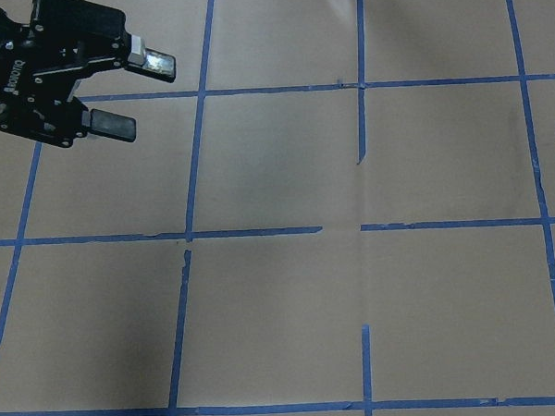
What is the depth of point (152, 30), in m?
1.046
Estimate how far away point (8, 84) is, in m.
0.473
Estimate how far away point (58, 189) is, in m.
0.941
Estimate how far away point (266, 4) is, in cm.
105.5
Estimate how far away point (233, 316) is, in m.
0.840
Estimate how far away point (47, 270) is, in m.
0.880
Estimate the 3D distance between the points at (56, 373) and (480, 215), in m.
0.591
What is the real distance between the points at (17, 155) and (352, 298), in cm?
55.0
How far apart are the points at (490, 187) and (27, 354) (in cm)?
65.4
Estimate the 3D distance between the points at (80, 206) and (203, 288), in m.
0.227
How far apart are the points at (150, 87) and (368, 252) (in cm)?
43.9
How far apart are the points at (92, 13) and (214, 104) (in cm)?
54.3
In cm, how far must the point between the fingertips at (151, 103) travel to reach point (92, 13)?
9.7
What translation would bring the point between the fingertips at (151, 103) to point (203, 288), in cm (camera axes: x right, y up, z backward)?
-3.3, -17.9, -33.3
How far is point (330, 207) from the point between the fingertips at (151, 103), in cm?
40.0
